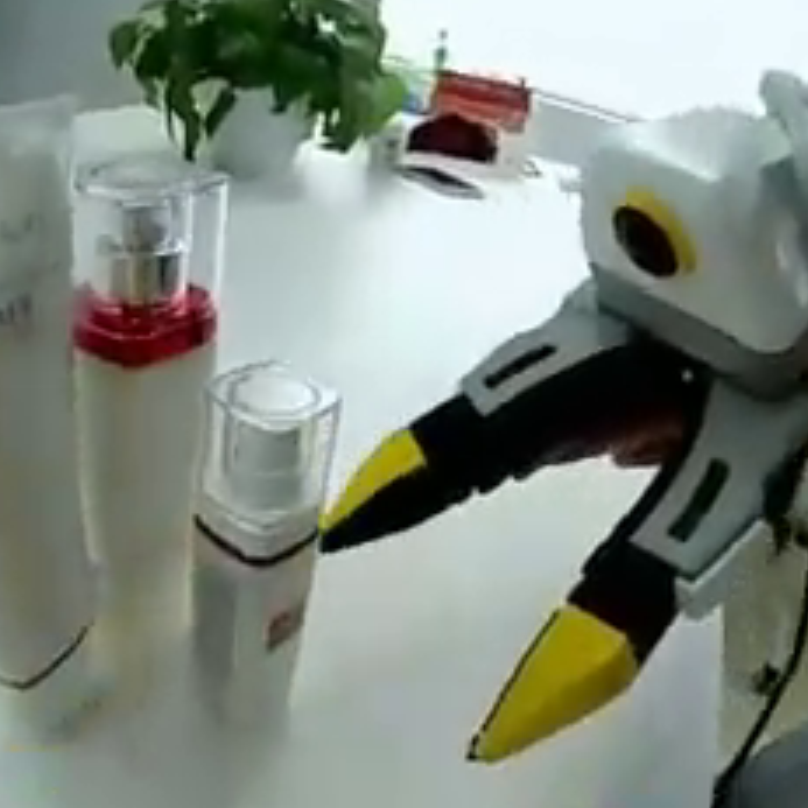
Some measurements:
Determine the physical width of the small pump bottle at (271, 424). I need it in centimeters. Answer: 3.2cm
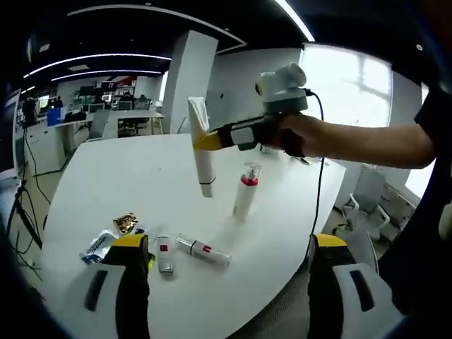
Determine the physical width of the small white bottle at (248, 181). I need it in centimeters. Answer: 4.4cm
